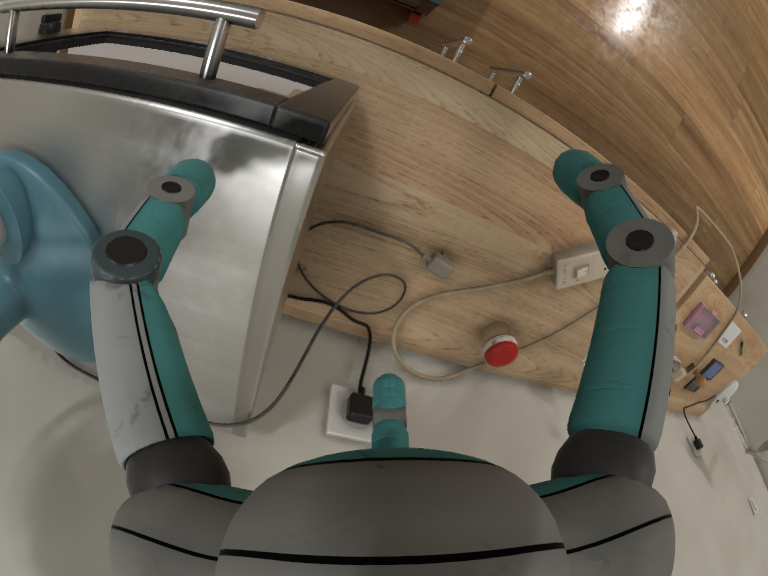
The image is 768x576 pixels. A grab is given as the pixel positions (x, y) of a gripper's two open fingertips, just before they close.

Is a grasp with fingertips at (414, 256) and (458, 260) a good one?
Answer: Yes

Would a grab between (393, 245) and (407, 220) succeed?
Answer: Yes

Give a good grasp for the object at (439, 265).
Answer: [[416, 260], [426, 238]]

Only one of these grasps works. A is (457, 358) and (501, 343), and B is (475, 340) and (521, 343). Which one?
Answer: B

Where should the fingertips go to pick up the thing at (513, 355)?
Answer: [[476, 351], [520, 335]]

